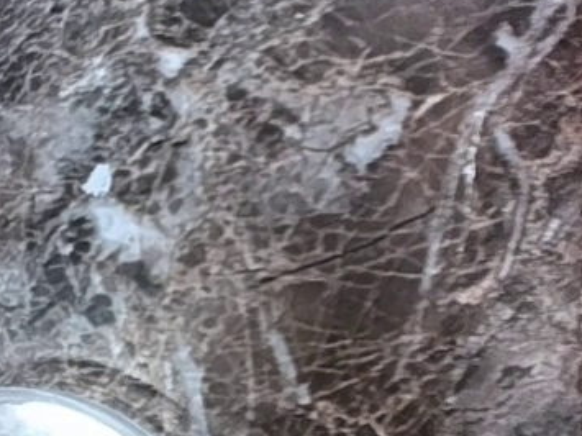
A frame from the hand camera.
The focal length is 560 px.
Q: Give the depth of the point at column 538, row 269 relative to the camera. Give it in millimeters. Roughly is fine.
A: 94 mm.
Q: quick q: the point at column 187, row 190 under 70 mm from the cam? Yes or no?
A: No.
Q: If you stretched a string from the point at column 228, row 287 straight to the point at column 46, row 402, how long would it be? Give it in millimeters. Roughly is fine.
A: 41 mm.
